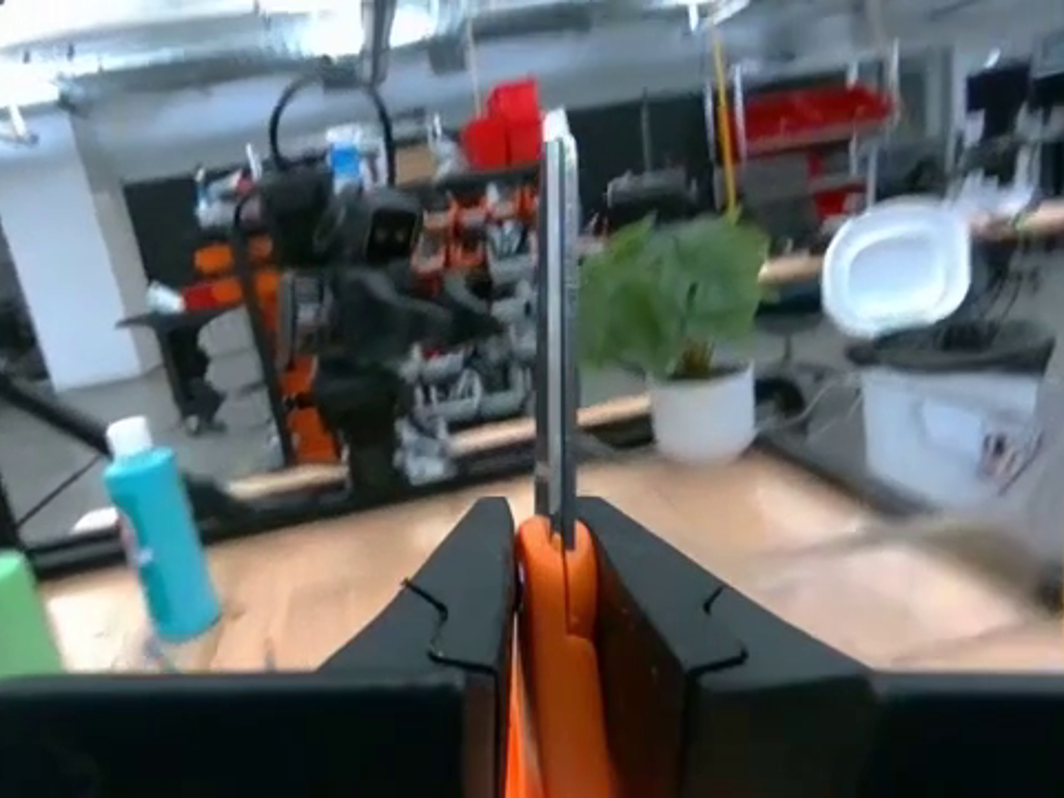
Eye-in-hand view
Input: Of the two sideways gaps around the blue paint bottle at x=142, y=473, is the gap to the left border the larger one?
Output: no
Input: Bucketing x into two bins where bin 0 is the right half, which does the blue paint bottle at x=142, y=473 fall in, column 1 or column 0?
Output: column 1
